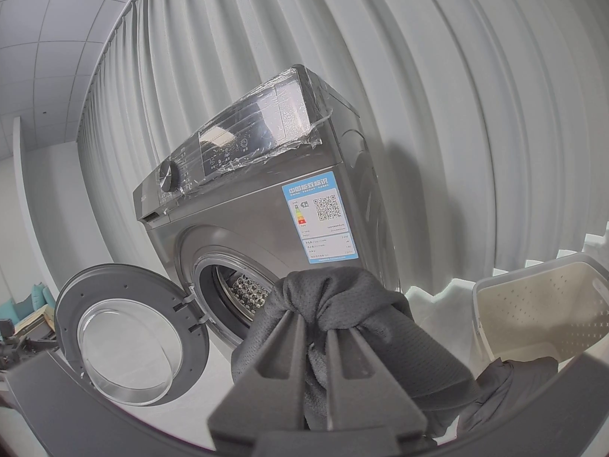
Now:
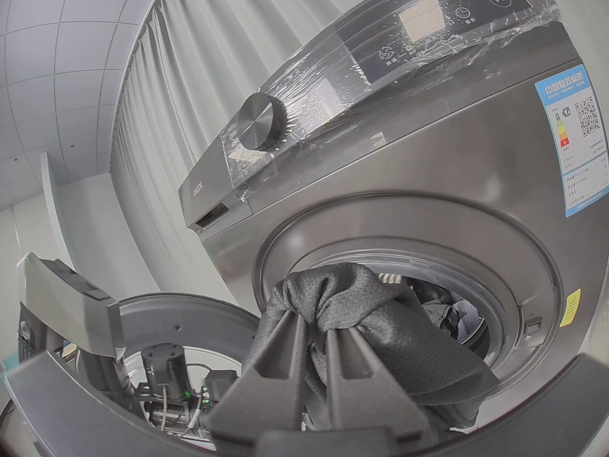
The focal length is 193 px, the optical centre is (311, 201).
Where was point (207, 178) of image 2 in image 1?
[148, 194]
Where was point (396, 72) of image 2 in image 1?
[214, 173]
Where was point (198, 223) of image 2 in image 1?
[144, 219]
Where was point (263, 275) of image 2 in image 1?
[181, 261]
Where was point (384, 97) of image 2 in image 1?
[212, 183]
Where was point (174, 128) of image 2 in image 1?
[141, 115]
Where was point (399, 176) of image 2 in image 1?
[223, 220]
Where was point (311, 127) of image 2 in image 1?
[189, 187]
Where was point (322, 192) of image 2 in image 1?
[197, 219]
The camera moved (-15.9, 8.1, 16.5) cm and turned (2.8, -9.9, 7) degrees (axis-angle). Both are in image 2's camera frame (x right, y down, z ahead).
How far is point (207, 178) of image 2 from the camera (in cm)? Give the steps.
Same point in image 1: (148, 194)
Lens distortion: too large to triangulate
Depth by eye ≈ 28.1 cm
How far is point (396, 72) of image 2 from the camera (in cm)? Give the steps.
Same point in image 1: (214, 173)
Lens distortion: too large to triangulate
Depth by eye ≈ 11.9 cm
